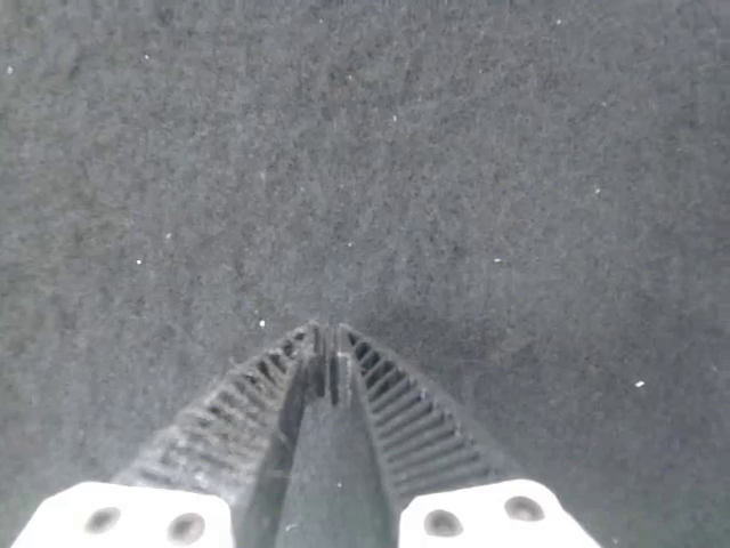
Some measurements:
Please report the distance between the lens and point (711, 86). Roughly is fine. around 13 centimeters
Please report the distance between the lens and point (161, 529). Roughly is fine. around 7 centimeters
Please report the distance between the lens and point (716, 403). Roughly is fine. around 12 centimeters
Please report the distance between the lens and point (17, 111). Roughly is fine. around 14 centimeters
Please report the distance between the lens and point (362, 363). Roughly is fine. around 11 centimeters
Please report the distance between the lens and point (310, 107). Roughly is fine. around 14 centimeters
